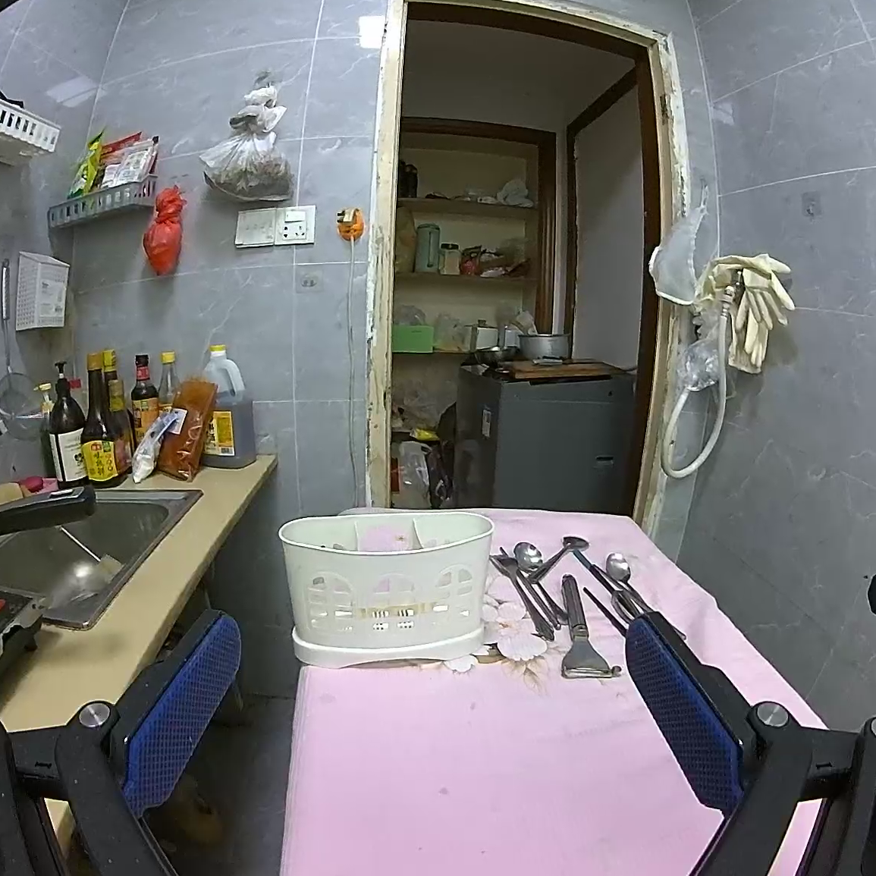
Someone wants to drag the sink at pixel (85, 546) to the peeler at pixel (579, 629). Do they drag it right or left in the picture?
right

To place the open doorway at pixel (517, 296) at the sink at pixel (85, 546), would a person move it down or up in the picture?
down

Would the white utensil caddy at pixel (386, 588) be too wide to fit between fingers spread 10 centimeters apart? Return a boolean.
True

If someone dragged the open doorway at pixel (517, 296) to the white utensil caddy at pixel (386, 588), would that drag bring the object closer to the camera or farther from it?
closer

Quick one: is the white utensil caddy at pixel (386, 588) closer to the lens than the sink at pixel (85, 546), or farther?
closer

